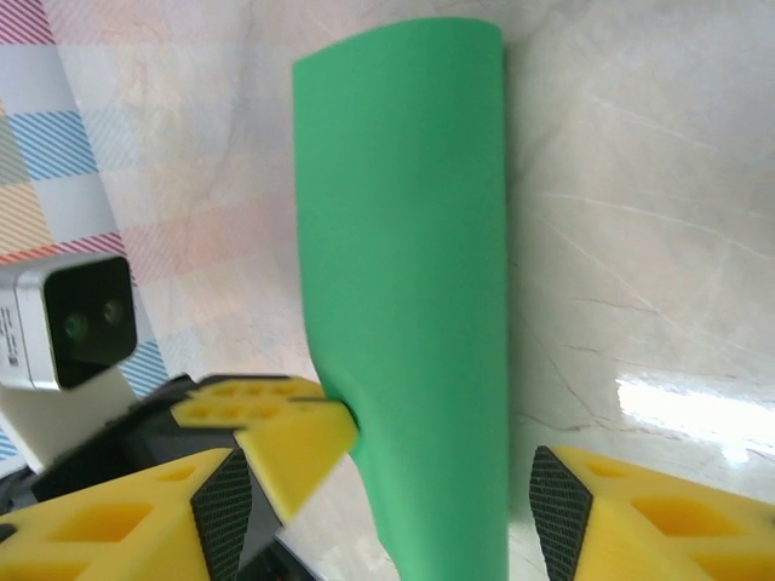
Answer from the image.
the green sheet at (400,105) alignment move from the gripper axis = 0 cm right, 6 cm up
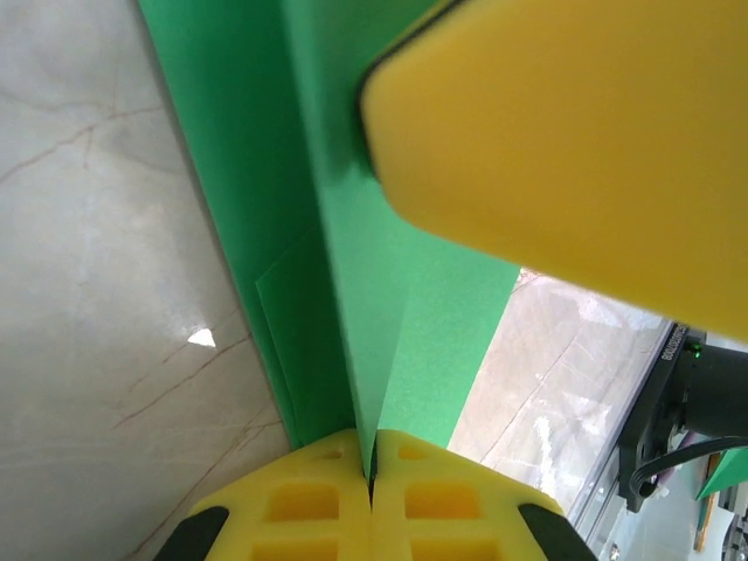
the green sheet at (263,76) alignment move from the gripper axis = 1 cm left, 7 cm up
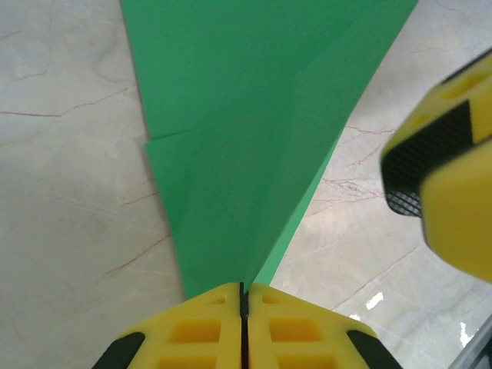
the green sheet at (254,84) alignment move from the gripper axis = 0 cm right, 6 cm up
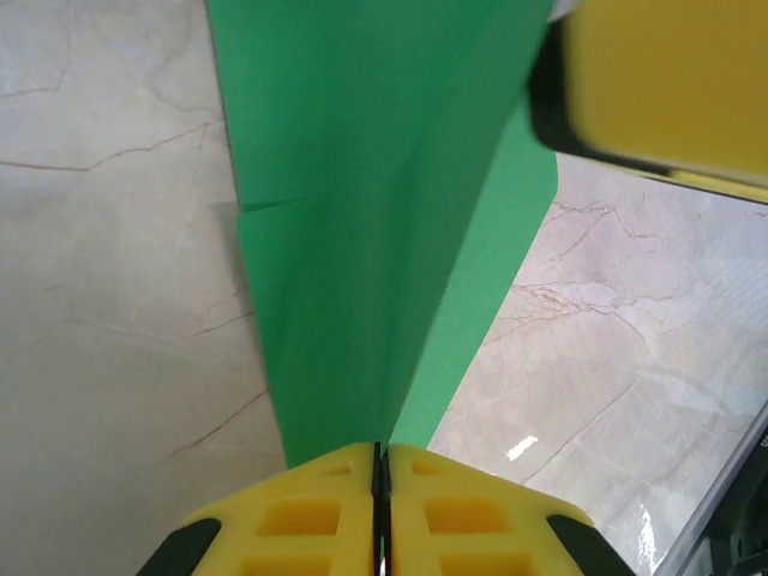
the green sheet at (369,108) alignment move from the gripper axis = 0 cm left, 6 cm up
